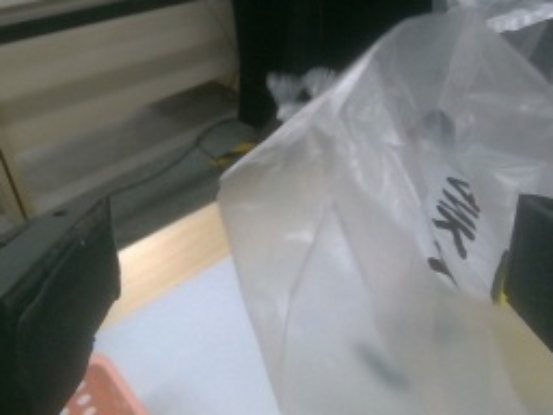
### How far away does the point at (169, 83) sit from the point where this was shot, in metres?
The distance from the camera to the point at (169, 83) is 1.749 metres.

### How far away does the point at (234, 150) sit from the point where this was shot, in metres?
The distance from the camera to the point at (234, 150) is 1.940 metres.

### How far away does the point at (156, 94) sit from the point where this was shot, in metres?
The distance from the camera to the point at (156, 94) is 1.729 metres.

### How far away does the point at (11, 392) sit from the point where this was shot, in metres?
The distance from the camera to the point at (11, 392) is 0.063 metres.

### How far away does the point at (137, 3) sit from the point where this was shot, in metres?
The distance from the camera to the point at (137, 3) is 1.093 metres.

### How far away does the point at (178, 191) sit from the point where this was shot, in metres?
The distance from the camera to the point at (178, 191) is 1.711 metres.

